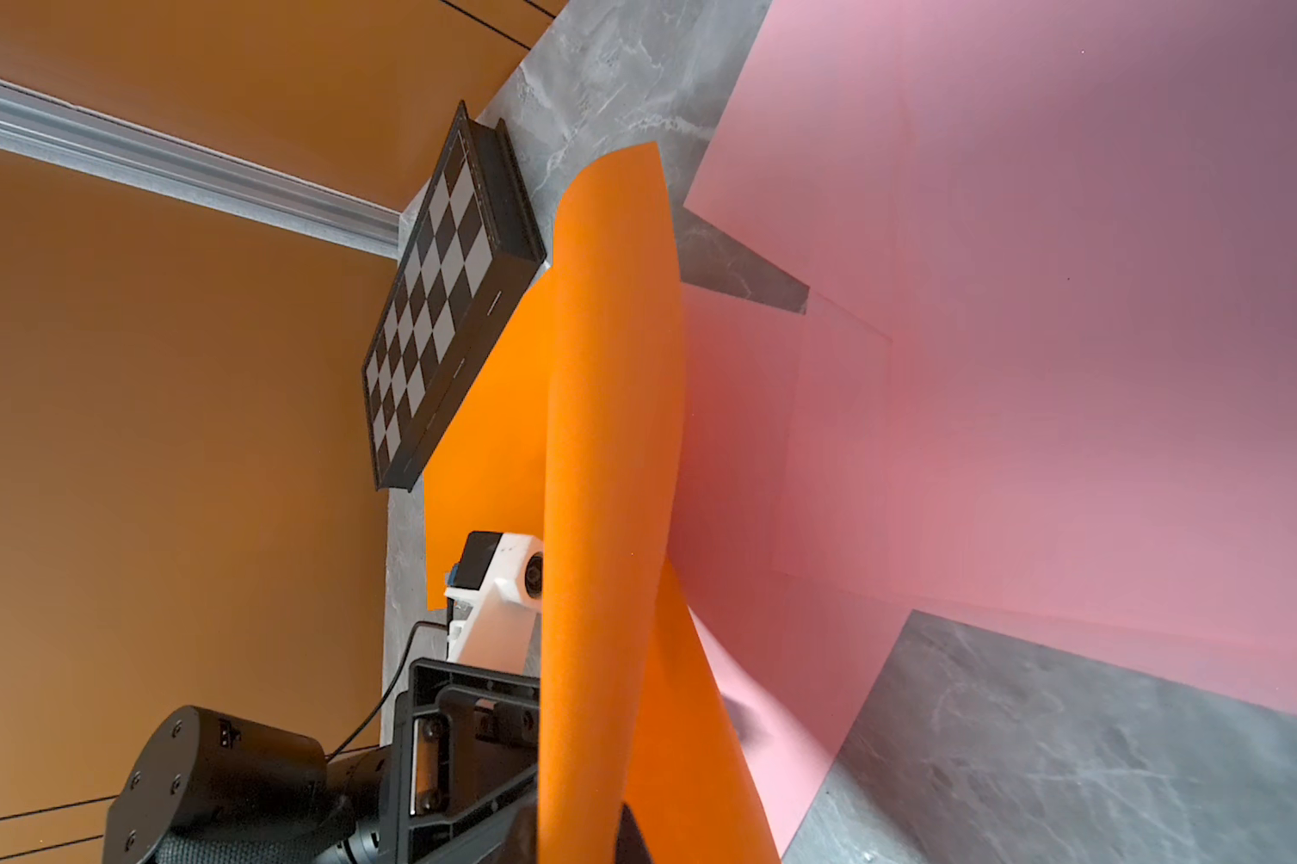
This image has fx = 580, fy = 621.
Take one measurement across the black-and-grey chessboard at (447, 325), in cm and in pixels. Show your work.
Actual span ≈ 31.9 cm
Edges: (389, 486), (511, 151)
Apparent span = √((511 − 389)² + (486 − 151)²) = 357 px
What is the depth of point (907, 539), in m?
0.210
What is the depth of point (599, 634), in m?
0.075
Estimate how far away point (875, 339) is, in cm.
22.3
